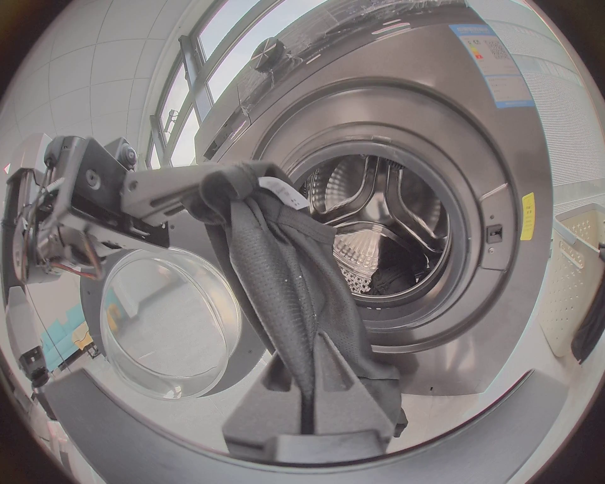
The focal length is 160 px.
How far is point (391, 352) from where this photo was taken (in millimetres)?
272

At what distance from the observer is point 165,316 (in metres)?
0.223

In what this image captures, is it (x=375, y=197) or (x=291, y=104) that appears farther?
(x=375, y=197)

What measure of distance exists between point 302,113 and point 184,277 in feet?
1.087

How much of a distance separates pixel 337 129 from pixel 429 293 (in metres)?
0.292

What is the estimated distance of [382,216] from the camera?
460 millimetres

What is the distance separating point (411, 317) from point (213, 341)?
1.196ft

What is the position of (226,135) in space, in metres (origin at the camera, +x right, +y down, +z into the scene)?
(-0.146, -0.204, 0.263)

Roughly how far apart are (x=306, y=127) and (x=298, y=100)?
0.128ft

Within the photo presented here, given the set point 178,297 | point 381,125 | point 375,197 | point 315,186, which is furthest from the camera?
point 315,186

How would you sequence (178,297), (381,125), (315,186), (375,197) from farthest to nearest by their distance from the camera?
(315,186) > (375,197) > (178,297) > (381,125)

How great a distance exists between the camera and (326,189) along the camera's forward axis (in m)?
0.540

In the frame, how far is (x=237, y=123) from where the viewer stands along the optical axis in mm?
237

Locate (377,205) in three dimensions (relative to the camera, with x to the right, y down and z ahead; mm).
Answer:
(220, -108, 454)

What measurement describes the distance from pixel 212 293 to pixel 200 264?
60 mm

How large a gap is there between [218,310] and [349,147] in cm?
35.3

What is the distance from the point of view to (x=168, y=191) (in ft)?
0.257

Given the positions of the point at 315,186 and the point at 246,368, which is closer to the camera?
the point at 246,368

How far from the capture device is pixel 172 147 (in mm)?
1741

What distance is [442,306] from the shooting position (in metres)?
0.189

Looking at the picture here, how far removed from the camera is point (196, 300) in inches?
10.34

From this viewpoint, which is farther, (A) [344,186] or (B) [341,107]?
(A) [344,186]

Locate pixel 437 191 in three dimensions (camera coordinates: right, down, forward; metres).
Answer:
(0.150, -0.056, 0.147)
